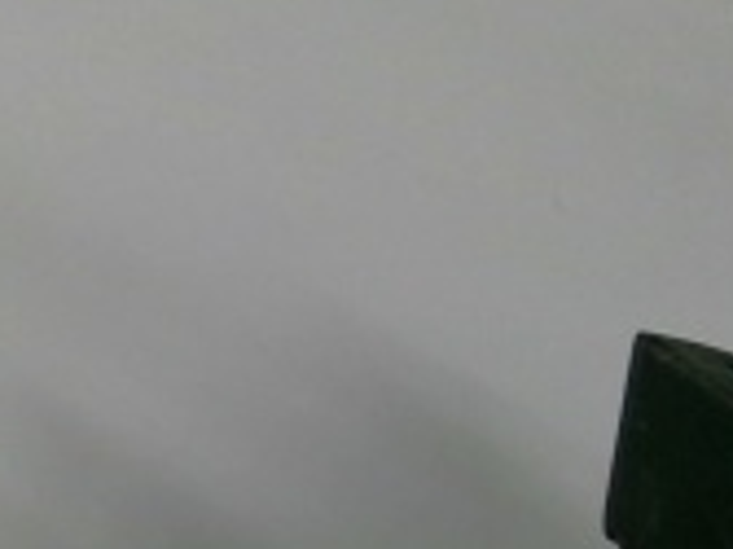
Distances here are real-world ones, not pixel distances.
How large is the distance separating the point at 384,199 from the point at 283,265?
0.03 metres

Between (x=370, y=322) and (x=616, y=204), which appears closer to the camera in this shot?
(x=370, y=322)

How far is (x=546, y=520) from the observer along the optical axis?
0.17 m

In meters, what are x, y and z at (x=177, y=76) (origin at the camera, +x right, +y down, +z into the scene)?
(-0.040, -0.042, 0.200)

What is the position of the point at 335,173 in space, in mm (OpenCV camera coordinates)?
(-7, -20, 194)

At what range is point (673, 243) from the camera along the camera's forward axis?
0.20 m

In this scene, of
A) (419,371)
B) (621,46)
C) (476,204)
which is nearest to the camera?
(419,371)

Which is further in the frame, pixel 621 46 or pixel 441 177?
pixel 621 46

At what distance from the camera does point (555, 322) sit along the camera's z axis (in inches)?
7.31

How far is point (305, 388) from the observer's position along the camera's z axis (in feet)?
0.56

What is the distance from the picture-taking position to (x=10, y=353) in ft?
0.53

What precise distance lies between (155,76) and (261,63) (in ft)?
0.07

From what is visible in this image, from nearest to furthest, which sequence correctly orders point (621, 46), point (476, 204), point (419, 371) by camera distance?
point (419, 371), point (476, 204), point (621, 46)

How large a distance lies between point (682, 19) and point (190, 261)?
0.413 feet

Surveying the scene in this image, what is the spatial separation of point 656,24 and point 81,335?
0.14 metres

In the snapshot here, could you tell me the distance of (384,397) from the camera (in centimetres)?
17.2

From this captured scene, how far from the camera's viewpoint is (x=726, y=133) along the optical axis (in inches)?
8.48

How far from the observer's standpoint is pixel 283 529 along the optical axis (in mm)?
157

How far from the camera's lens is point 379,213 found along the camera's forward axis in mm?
191

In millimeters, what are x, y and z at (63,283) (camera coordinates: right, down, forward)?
(-56, 2, 171)

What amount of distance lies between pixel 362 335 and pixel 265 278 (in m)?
0.02

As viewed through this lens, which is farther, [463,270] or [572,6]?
[572,6]

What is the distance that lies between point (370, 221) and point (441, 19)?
57mm
